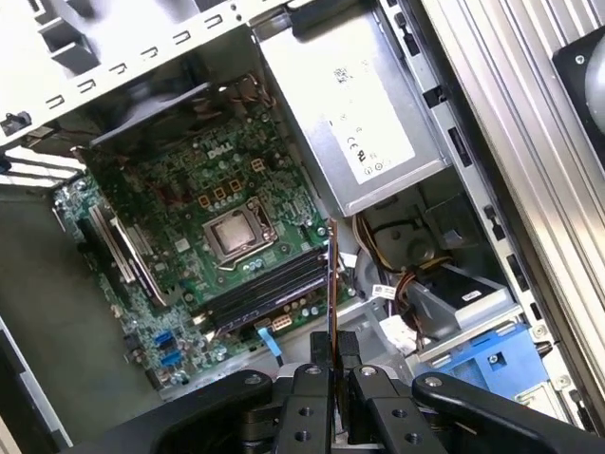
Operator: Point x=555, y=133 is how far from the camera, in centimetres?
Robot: 40.6cm
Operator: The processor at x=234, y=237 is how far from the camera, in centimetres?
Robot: 39.2cm
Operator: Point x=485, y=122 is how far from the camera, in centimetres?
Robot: 40.6cm
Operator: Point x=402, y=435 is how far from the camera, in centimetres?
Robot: 8.0cm
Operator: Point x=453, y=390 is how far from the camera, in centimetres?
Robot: 10.3cm
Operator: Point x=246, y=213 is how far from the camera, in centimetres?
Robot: 39.2cm
